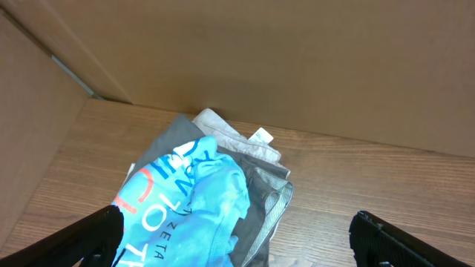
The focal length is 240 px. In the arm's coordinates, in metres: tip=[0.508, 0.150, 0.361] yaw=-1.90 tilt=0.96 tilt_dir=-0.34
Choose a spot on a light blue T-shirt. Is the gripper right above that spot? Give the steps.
Light blue T-shirt: at (182, 199)
Where the gripper would land: (233, 253)
Error right in the picture ≈ -0.078 m
Error up in the picture ≈ 0.071 m
Picture right, in the arm's axes = (cos(yaw), sin(yaw)) = (cos(-1.90), sin(-1.90)) = (-0.323, -0.946)
Picture up, in the arm's axes = (-sin(yaw), cos(yaw)) = (0.946, -0.323)
Move = error right × picture right + error up × picture up = -0.078 × (-0.323, -0.946) + 0.071 × (0.946, -0.323) = (0.092, 0.051) m
New position = tip + move = (0.508, 0.150) + (0.092, 0.051) = (0.600, 0.201) m
Distance to move = √(0.092² + 0.051²) = 0.105 m
Lined up (within 0.02 m)? 0.105 ≥ 0.02, so no
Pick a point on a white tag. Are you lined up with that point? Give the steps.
White tag: at (261, 136)
Where the gripper would land: (233, 253)
Error right in the picture ≈ 0.056 m
Error up in the picture ≈ 0.231 m
Picture right, in the arm's axes = (cos(yaw), sin(yaw)) = (cos(-1.90), sin(-1.90)) = (-0.323, -0.946)
Picture up, in the arm's axes = (-sin(yaw), cos(yaw)) = (0.946, -0.323)
Move = error right × picture right + error up × picture up = 0.056 × (-0.323, -0.946) + 0.231 × (0.946, -0.323) = (0.200, -0.128) m
New position = tip + move = (0.508, 0.150) + (0.200, -0.128) = (0.708, 0.022) m
Distance to move = √(0.200² + (-0.128)²) = 0.237 m
Lined up (within 0.02 m)? 0.237 ≥ 0.02, so no
